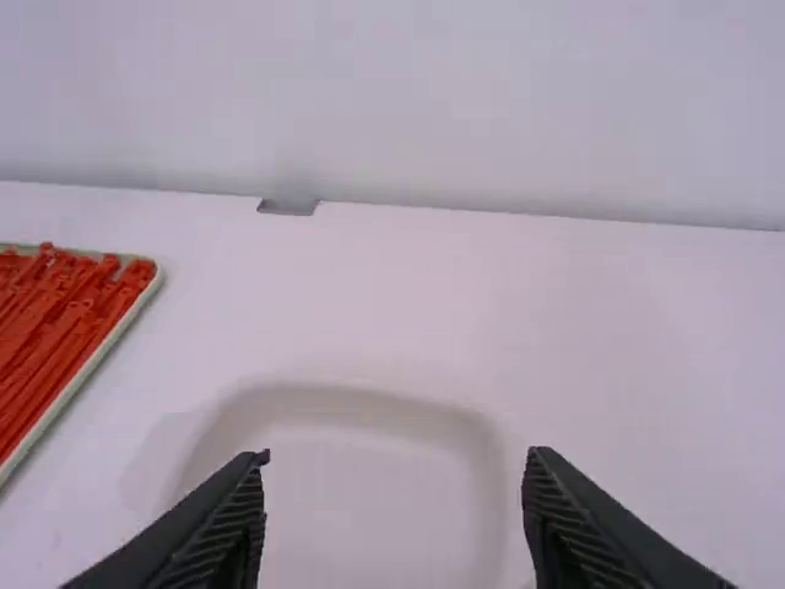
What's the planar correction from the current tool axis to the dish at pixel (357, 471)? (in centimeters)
left 2; down 16

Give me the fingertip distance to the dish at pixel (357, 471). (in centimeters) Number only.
22

